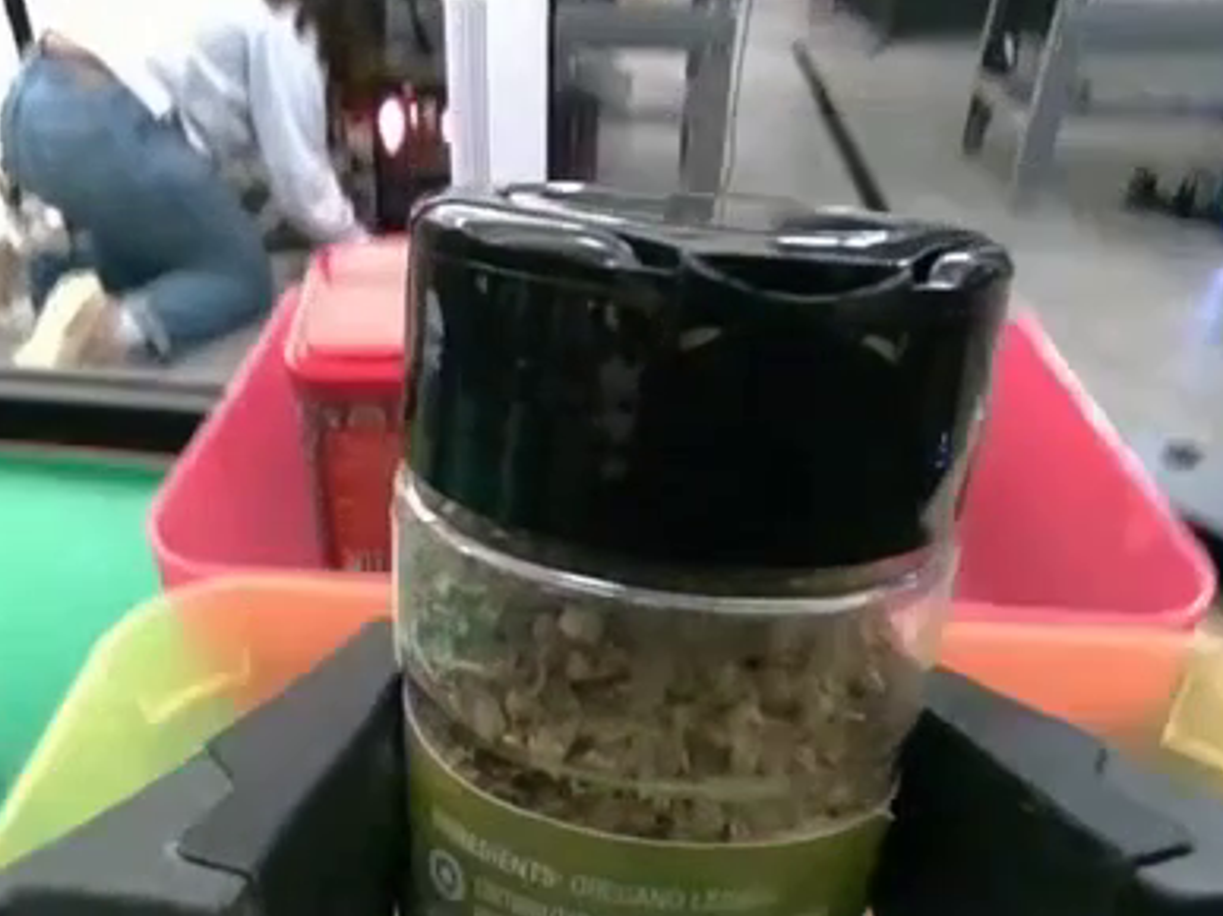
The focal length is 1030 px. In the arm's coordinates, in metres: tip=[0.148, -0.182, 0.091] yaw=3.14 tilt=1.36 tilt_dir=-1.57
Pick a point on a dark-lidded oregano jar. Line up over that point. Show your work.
Dark-lidded oregano jar: pixel (696, 361)
Spot straight below the gripper: (626, 663)
Error right in the picture: about 0.002 m
Error up in the picture: about -0.024 m (as if seen from straight overhead; perspective puts the point's pixel above the landing spot)
Picture right, in the arm's axes = (cos(yaw), sin(yaw)) = (cos(3.14), sin(3.14)) = (-1.000, 0.002)
Picture up, in the arm's axes = (-sin(yaw), cos(yaw)) = (-0.002, -1.000)
Move = error right * picture right + error up * picture up = 0.002 * (-1.000, 0.002) + (-0.024) * (-0.002, -1.000) = (-0.002, 0.024) m
New position = tip + move = (0.148, -0.182) + (-0.002, 0.024) = (0.146, -0.158) m
Distance to move = sqrt((-0.002)^2 + 0.024^2) = 0.024 m
Lined up already (within 0.02 m)? 0.024 >= 0.02, so no
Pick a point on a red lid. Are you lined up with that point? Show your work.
Red lid: pixel (346, 339)
Spot straight below the gripper: (626, 663)
Error right in the picture: about -0.046 m
Error up in the picture: about 0.106 m
Picture right, in the arm's axes = (cos(yaw), sin(yaw)) = (cos(3.14), sin(3.14)) = (-1.000, 0.002)
Picture up, in the arm's axes = (-sin(yaw), cos(yaw)) = (-0.002, -1.000)
Move = error right * picture right + error up * picture up = -0.046 * (-1.000, 0.002) + 0.106 * (-0.002, -1.000) = (0.046, -0.106) m
New position = tip + move = (0.148, -0.182) + (0.046, -0.106) = (0.194, -0.288) m
Distance to move = sqrt(0.046^2 + (-0.106)^2) = 0.116 m
Lined up (within 0.02 m)? 0.116 >= 0.02, so no
